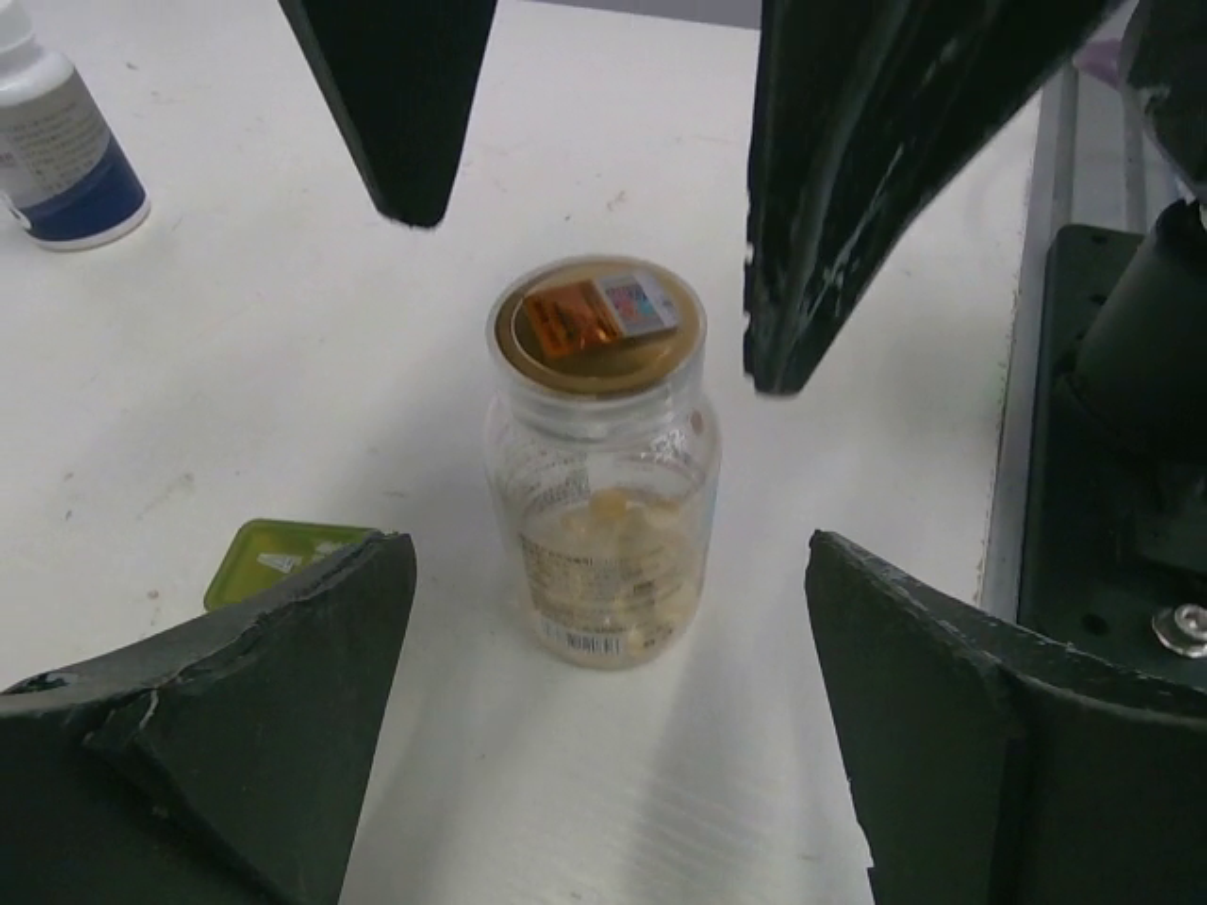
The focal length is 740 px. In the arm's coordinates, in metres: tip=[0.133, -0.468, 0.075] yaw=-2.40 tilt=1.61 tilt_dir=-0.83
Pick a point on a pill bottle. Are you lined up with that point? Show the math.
Pill bottle: pixel (600, 423)
Spot straight below the gripper: (604, 549)
Offset right in the image: about 0.000 m
Offset up in the image: about 0.003 m
Image right, in the arm's axes = (cos(yaw), sin(yaw)) = (cos(-2.40), sin(-2.40)) = (-0.737, -0.675)
Image up, in the arm's axes = (-sin(yaw), cos(yaw)) = (0.675, -0.737)
Move = offset right * image right + offset up * image up = 0.000 * (-0.737, -0.675) + 0.003 * (0.675, -0.737) = (0.002, -0.002) m
Target = tip + move = (0.133, -0.468) + (0.002, -0.002) = (0.135, -0.470) m
Length of the move = sqrt(0.002^2 + (-0.002)^2) = 0.003 m
Lined up (within 0.02 m)? 0.003 < 0.02, so yes
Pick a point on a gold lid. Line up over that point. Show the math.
Gold lid: pixel (623, 368)
Spot straight below the gripper: (604, 549)
Offset right in the image: about 0.004 m
Offset up in the image: about 0.009 m
Image right, in the arm's axes = (cos(yaw), sin(yaw)) = (cos(-2.40), sin(-2.40)) = (-0.737, -0.675)
Image up, in the arm's axes = (-sin(yaw), cos(yaw)) = (0.675, -0.737)
Move = offset right * image right + offset up * image up = 0.004 * (-0.737, -0.675) + 0.009 * (0.675, -0.737) = (0.003, -0.009) m
Target = tip + move = (0.133, -0.468) + (0.003, -0.009) = (0.136, -0.477) m
Length of the move = sqrt(0.003^2 + (-0.009)^2) = 0.009 m
Lined up before moving (within 0.02 m)? 0.009 < 0.02, so yes
